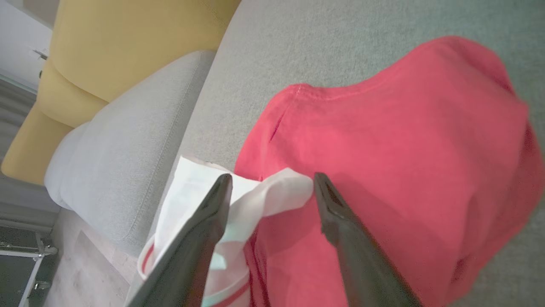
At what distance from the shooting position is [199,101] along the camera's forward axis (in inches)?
13.87

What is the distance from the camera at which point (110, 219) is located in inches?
17.63

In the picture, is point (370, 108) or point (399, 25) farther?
point (399, 25)

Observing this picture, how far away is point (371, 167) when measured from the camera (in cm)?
9.9

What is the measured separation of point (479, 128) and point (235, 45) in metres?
0.346

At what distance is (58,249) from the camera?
6.030ft

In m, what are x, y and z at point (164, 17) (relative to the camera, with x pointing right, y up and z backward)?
(-0.290, 0.386, -0.539)

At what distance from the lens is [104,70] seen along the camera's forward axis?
0.868m

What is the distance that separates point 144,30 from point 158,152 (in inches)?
16.25

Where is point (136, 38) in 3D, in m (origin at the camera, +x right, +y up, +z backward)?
(-0.431, 0.391, -0.636)

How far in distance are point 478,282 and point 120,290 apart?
131.8 cm

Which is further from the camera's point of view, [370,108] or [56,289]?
[56,289]

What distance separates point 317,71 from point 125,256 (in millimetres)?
1302

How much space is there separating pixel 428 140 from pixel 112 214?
0.565m

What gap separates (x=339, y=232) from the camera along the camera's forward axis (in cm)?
7.4

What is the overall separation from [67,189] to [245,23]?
0.983m

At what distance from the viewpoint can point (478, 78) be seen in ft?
0.268

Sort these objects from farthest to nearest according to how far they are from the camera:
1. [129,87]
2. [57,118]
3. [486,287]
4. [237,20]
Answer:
[57,118] → [129,87] → [237,20] → [486,287]

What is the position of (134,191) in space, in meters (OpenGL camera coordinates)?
(-0.291, -0.061, -0.432)

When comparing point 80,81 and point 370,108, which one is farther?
point 80,81

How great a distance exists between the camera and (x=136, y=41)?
0.650m

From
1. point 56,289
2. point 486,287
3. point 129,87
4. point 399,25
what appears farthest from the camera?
point 56,289

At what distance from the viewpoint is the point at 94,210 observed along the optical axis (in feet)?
1.716
